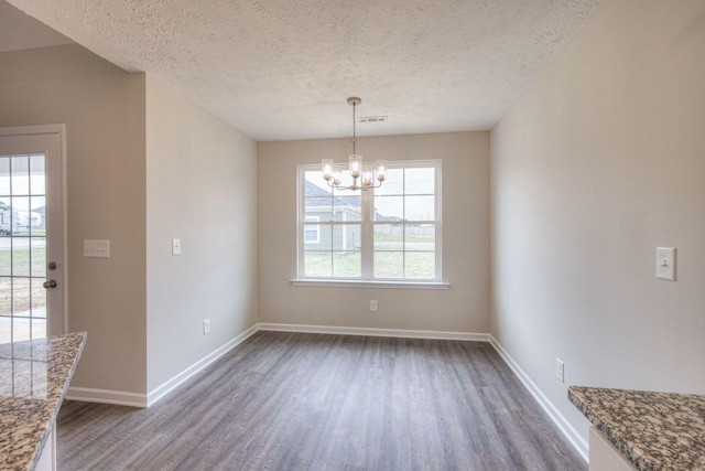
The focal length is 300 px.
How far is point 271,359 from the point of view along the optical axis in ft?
9.99

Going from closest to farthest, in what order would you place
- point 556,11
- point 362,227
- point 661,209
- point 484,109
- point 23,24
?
point 661,209 < point 556,11 < point 23,24 < point 484,109 < point 362,227

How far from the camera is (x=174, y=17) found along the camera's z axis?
1.65 meters

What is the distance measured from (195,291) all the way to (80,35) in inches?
76.9

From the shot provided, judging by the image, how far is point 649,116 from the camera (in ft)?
4.14

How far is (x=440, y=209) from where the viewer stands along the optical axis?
367cm

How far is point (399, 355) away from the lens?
3.11 meters

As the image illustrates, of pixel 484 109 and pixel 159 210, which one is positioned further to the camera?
pixel 484 109

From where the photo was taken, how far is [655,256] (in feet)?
4.10

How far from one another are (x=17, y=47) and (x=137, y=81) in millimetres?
1041

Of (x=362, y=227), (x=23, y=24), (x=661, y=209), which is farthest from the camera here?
(x=362, y=227)

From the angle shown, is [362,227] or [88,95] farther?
[362,227]

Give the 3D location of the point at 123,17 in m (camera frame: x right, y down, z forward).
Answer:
(-1.24, -1.18, 1.63)

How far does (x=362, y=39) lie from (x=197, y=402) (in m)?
2.77

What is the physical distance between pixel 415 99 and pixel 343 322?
8.65ft

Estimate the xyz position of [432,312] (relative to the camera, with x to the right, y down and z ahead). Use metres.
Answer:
(0.96, 0.93, 3.61)

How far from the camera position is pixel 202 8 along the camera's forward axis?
5.20ft

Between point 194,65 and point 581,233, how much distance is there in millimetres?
2739

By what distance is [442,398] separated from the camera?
232cm

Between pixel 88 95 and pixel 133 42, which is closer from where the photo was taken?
pixel 133 42

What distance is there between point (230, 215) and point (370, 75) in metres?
2.08

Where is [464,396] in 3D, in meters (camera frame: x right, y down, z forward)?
(0.87, 1.25, 2.35)

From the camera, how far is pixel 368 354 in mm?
3145
